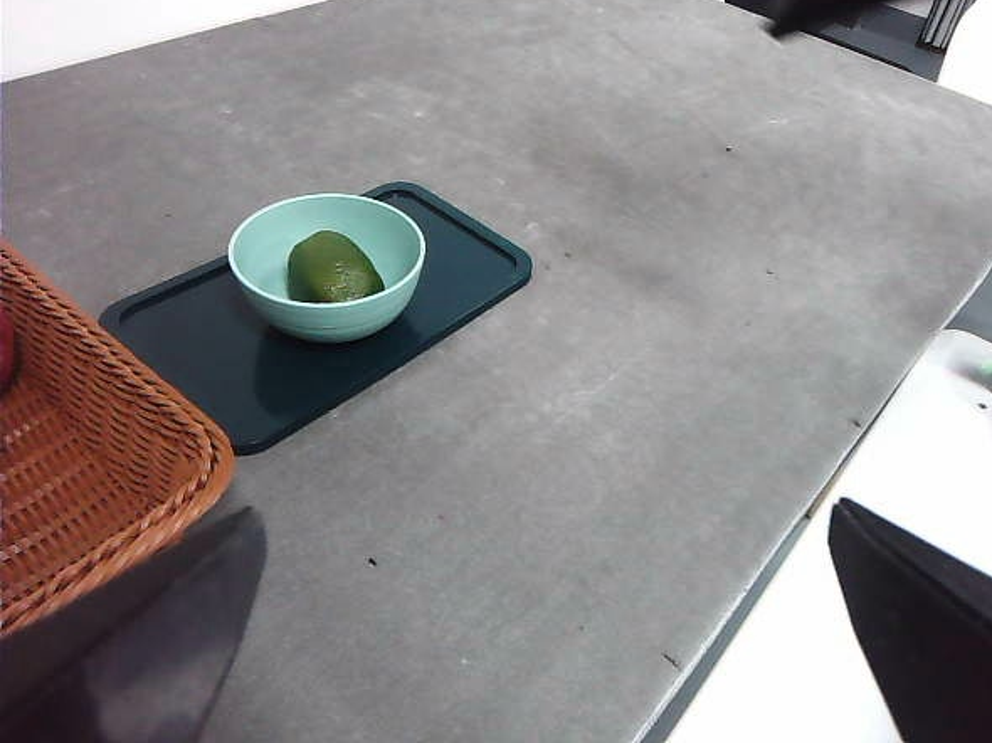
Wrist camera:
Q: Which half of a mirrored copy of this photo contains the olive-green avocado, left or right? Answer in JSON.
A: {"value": "right"}
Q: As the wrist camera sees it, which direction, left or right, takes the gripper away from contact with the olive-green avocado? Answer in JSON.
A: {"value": "right"}
